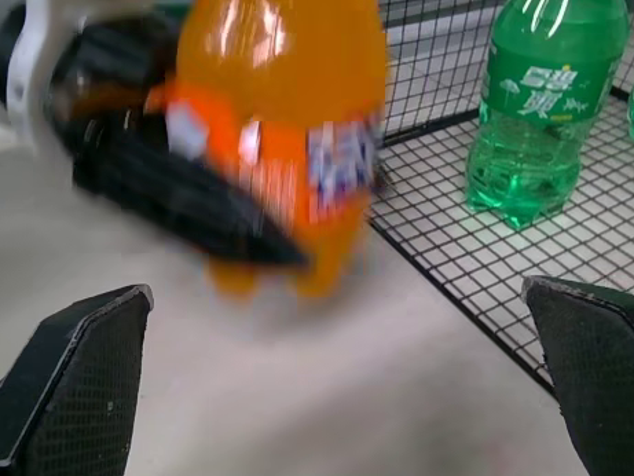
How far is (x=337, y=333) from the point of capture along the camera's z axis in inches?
10.03

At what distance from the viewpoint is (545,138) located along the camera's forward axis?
28.2cm

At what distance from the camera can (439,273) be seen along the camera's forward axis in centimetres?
28.9

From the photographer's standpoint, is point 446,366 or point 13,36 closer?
point 13,36

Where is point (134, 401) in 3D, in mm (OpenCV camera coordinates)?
(-31, 28, 89)

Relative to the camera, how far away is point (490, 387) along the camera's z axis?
233 mm

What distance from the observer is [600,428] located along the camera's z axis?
81 mm

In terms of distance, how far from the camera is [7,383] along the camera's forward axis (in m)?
0.06

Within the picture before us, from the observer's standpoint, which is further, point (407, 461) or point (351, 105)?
point (407, 461)

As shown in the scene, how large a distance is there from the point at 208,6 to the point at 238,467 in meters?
0.16

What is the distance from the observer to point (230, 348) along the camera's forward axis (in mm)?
246

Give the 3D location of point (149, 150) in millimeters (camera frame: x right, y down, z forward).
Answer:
(-51, -26, 164)

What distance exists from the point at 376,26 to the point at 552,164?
0.579ft

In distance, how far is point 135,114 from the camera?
0.17m

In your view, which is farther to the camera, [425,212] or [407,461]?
[425,212]

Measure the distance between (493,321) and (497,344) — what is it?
0.01 m

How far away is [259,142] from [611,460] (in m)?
0.11

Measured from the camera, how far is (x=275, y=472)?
0.20 metres

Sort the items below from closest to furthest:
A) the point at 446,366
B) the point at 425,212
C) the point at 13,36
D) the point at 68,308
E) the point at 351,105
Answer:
the point at 68,308 → the point at 351,105 → the point at 13,36 → the point at 446,366 → the point at 425,212

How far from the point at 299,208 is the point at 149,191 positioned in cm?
4.3

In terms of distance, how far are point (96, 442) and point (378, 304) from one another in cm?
20.9

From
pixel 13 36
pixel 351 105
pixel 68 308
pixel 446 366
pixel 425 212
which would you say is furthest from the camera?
pixel 425 212

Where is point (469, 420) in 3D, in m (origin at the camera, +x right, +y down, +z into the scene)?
(0.062, 0.075, 0.220)
